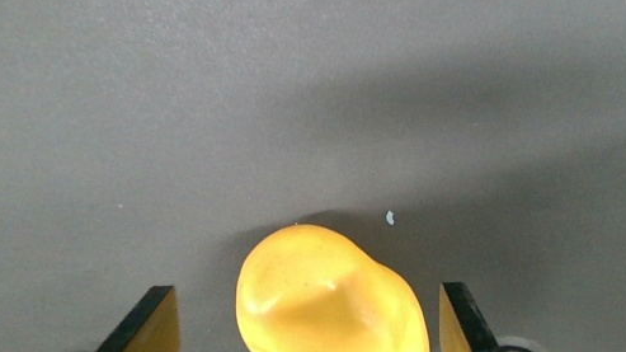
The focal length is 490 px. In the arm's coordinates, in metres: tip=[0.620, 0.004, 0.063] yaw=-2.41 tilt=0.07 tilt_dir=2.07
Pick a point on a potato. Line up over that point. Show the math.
Potato: pixel (332, 338)
Spot straight below the gripper: (316, 281)
Gap right in the image ≈ 0.006 m
Gap up in the image ≈ -0.022 m
Image right, in the arm's axes = (cos(yaw), sin(yaw)) = (cos(-2.41), sin(-2.41)) = (-0.744, -0.668)
Image up, in the arm's axes = (-sin(yaw), cos(yaw)) = (0.668, -0.744)
Move = gap right × image right + gap up × image up = 0.006 × (-0.744, -0.668) + (-0.022) × (0.668, -0.744) = (-0.019, 0.012) m
Target = tip + move = (0.620, 0.004) + (-0.019, 0.012) = (0.601, 0.016) m
Length of the move = √((-0.019)² + 0.012²) = 0.022 m
Lined up before the move (within 0.02 m)? 0.022 ≥ 0.02, so no
